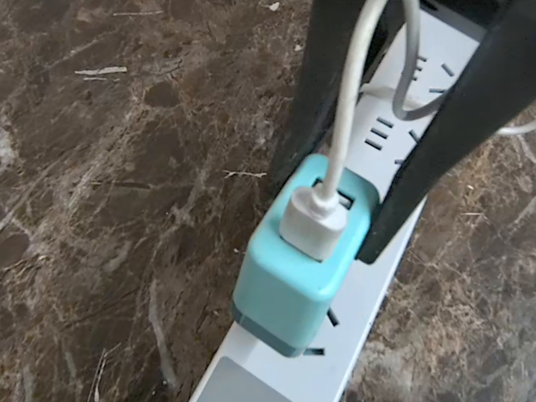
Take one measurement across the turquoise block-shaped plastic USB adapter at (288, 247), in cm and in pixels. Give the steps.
Actual span ≈ 2.5 cm
Opposite edges: (254, 230), (345, 276)
Apparent span = sqrt((345 - 254)^2 + (276 - 230)^2) = 102 px
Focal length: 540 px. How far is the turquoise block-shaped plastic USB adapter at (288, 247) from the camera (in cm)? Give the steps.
Distance from the camera = focal length * actual span / apparent span = 540 * 2.5 / 102 = 13.2 cm
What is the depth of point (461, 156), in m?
0.135
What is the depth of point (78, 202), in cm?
24.5
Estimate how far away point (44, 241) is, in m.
0.235
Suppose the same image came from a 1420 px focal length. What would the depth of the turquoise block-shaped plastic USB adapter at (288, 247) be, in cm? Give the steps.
Distance from the camera = focal length * actual span / apparent span = 1420 * 2.5 / 102 = 34.8 cm
